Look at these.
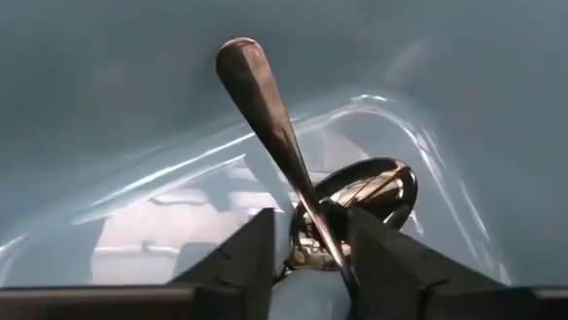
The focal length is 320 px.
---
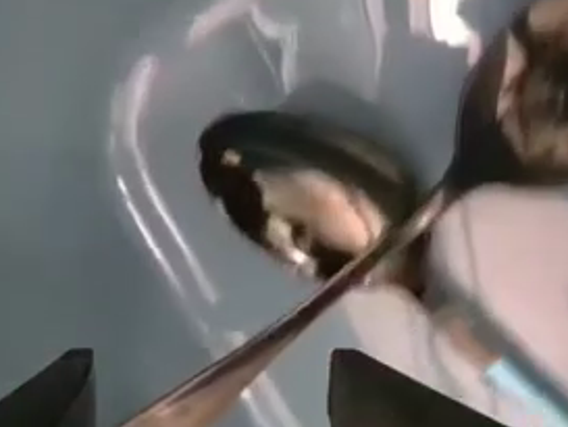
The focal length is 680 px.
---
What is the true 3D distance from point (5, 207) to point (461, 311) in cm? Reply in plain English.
Straight line: 10.7 cm.

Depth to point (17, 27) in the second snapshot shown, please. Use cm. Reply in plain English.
The depth is 13.4 cm.

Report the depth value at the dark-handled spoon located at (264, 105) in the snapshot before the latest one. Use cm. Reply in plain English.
Depth: 10.1 cm.

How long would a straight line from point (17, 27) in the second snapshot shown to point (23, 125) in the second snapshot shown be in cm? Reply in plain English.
approx 2.6 cm

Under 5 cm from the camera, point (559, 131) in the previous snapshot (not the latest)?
no

